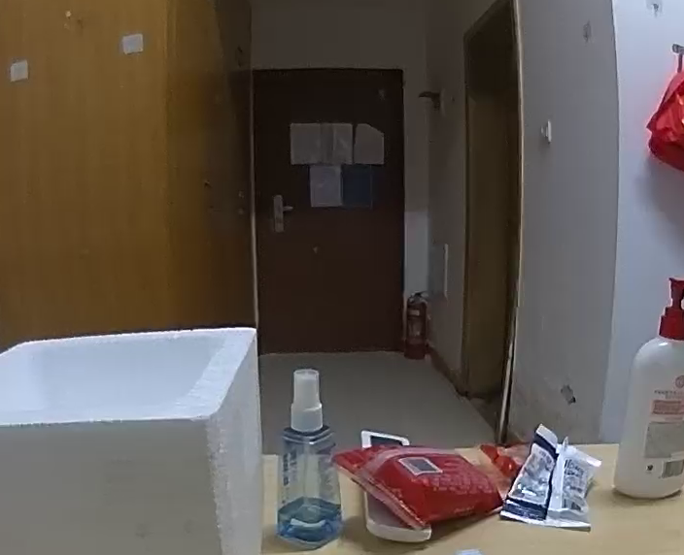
Of the foam box at column 90, row 511 and the spray bottle at column 309, row 468, the one sitting further away is the spray bottle.
In this image, the depth of pixel column 312, row 97 is roughly 4.12 m.
Along the camera's viewing axis, the lotion bottle at column 659, row 414 is 0.46 m out.
Between pixel column 352, row 47 and the red pack at column 421, row 482, the more distant from the lens is pixel column 352, row 47.
